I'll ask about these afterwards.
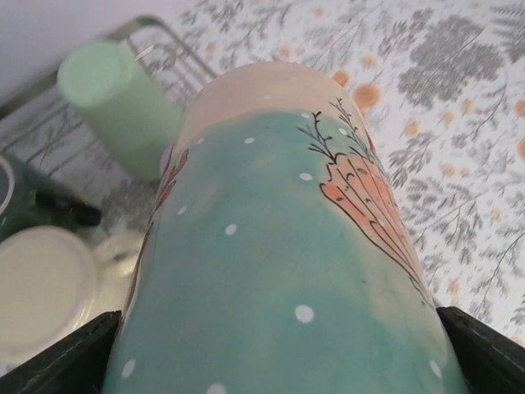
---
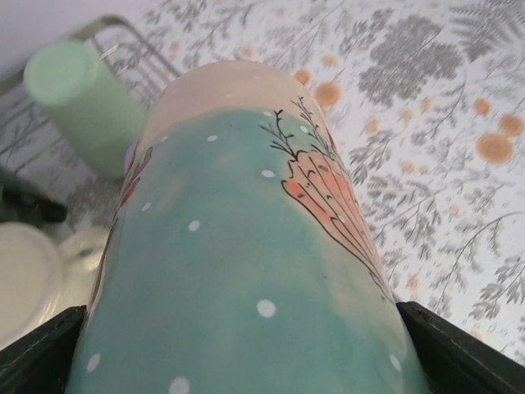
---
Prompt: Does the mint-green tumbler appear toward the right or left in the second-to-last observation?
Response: left

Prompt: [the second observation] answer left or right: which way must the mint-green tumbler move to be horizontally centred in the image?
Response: right

